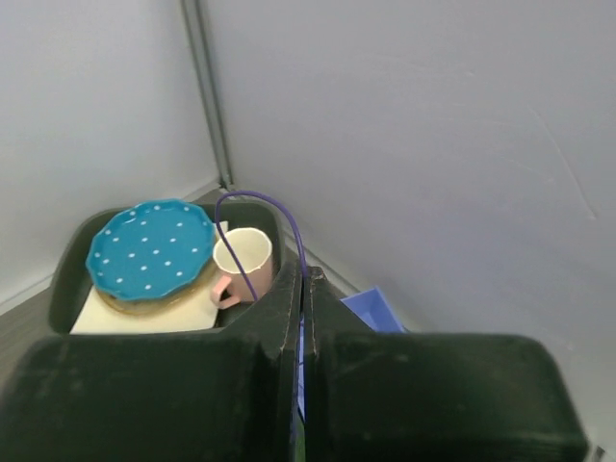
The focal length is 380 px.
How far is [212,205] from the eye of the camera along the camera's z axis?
0.675 m

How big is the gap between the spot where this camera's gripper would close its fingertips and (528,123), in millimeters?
287

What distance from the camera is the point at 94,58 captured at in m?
0.530

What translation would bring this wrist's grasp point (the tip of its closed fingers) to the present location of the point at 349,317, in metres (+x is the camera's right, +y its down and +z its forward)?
(0.013, 0.003, -0.057)

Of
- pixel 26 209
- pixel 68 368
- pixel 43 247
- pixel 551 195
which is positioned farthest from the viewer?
pixel 43 247

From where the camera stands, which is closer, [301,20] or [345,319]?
[345,319]

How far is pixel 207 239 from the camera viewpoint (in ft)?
1.995

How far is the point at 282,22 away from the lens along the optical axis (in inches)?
18.59

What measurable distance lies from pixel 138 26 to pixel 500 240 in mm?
573

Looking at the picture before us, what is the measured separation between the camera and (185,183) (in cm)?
77.2

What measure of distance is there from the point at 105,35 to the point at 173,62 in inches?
4.37

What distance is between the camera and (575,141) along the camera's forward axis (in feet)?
1.015

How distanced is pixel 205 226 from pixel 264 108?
0.703 feet

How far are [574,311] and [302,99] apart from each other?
1.361ft

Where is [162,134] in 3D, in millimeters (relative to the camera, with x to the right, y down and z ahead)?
(-264, -173, 673)

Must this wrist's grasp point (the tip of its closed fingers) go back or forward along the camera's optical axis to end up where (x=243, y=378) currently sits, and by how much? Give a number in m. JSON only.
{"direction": "back", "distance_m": 0.110}

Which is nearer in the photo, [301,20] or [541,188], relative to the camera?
[541,188]

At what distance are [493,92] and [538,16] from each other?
0.215ft

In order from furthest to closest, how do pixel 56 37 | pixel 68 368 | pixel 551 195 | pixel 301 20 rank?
pixel 56 37 > pixel 301 20 > pixel 551 195 > pixel 68 368

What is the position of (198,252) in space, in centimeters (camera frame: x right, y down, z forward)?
(-17.5, 3.5, 59.7)

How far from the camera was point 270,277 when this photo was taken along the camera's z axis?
0.574 metres

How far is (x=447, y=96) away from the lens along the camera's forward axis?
368 millimetres

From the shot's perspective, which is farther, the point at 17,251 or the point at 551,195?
the point at 17,251

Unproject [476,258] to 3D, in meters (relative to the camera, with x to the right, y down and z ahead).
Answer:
(0.201, 0.033, 0.451)

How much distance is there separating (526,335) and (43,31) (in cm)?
71.5

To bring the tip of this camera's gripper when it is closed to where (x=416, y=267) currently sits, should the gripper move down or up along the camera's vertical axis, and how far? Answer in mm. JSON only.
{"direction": "down", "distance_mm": 34}

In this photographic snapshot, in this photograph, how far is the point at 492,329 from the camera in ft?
1.638
